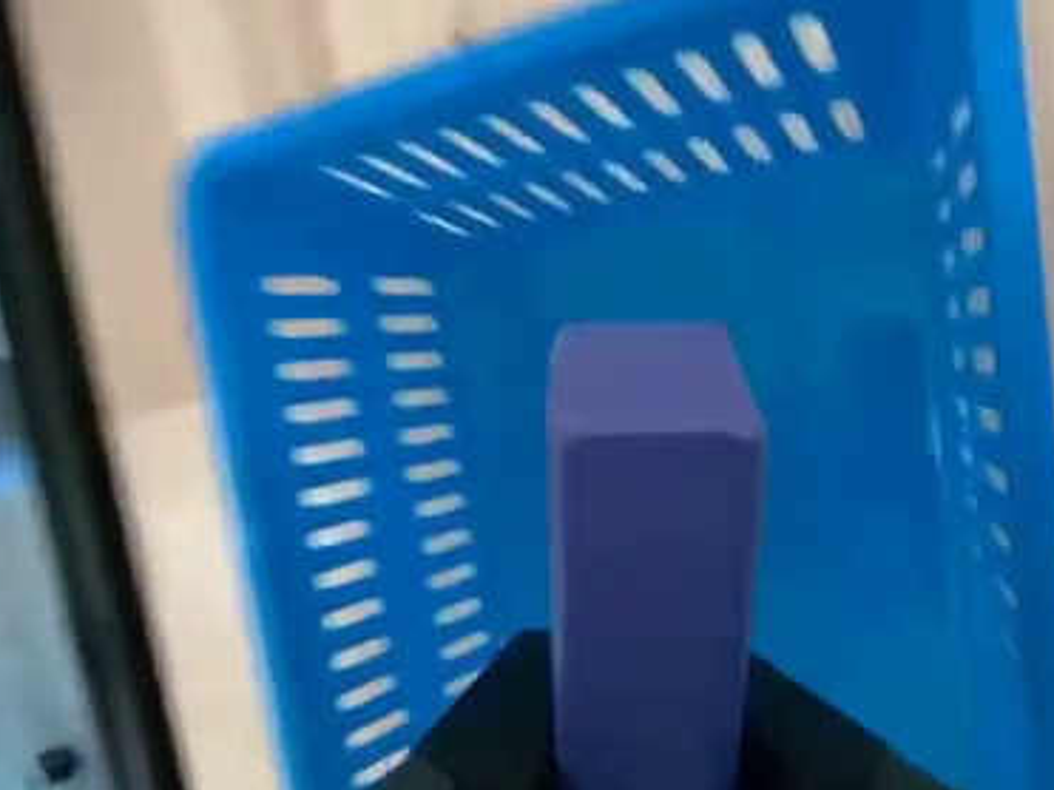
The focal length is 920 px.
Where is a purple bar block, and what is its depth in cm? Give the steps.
Location: (649, 541)
Endpoints: (552, 673), (748, 673)
Span in pixels = 748 - 552 = 196 px
Physical span ≈ 1.5 cm
Distance = focal length * physical span / span in pixels = 920 * 1.5 / 196 = 7.0 cm
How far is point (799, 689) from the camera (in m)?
0.08
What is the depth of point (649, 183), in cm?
15.9
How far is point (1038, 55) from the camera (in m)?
0.13
